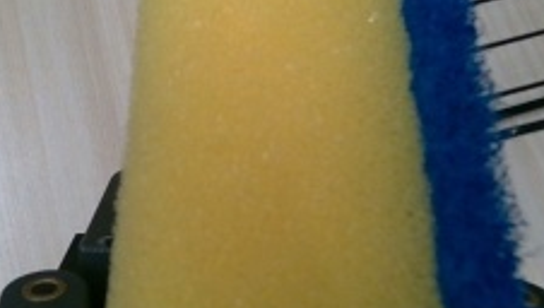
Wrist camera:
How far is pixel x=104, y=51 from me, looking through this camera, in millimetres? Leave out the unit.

212

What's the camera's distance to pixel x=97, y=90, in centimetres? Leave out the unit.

20.6

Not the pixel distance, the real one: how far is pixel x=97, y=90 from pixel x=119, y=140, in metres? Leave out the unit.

0.024

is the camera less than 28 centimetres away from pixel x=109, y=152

Yes

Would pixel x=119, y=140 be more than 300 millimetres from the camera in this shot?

No

